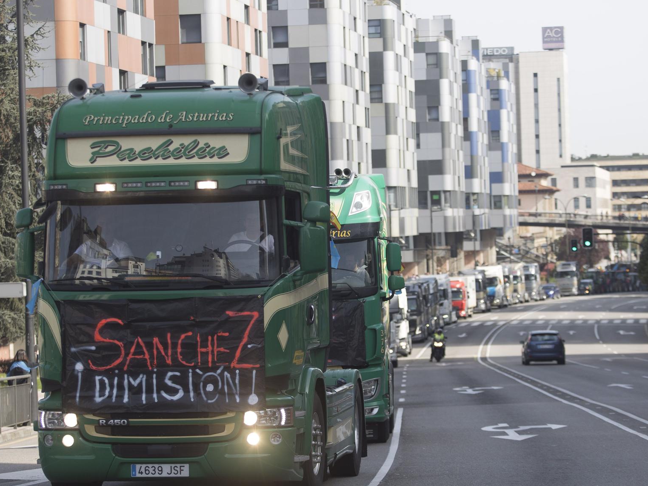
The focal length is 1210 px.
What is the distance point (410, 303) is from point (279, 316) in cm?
5832

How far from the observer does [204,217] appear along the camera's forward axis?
36.7 feet

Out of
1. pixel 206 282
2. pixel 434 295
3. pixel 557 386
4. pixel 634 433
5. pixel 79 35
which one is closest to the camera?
pixel 206 282

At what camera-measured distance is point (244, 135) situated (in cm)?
1150

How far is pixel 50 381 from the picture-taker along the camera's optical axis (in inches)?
444

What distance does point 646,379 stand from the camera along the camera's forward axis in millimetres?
38816

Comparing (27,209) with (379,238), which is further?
(379,238)

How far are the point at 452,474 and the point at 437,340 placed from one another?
44.2 meters

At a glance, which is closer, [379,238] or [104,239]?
[104,239]

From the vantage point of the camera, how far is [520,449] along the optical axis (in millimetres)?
17816

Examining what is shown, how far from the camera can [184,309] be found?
11.0 m

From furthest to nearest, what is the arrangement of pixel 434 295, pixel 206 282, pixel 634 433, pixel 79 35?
1. pixel 434 295
2. pixel 79 35
3. pixel 634 433
4. pixel 206 282

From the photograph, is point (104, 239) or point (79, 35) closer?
point (104, 239)

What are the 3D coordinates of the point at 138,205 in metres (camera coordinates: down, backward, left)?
(-0.34, -11.27, 1.72)

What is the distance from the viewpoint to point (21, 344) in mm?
42744

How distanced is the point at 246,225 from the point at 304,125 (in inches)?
82.2

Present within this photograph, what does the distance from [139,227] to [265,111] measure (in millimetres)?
1655

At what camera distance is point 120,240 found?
11.2 meters

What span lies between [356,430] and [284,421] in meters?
3.76

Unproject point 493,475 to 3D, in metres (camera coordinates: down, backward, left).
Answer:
(2.76, -14.29, -2.01)

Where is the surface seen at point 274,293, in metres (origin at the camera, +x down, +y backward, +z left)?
(0.46, -11.14, 0.45)

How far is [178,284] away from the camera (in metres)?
11.0

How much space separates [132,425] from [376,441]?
9.42m
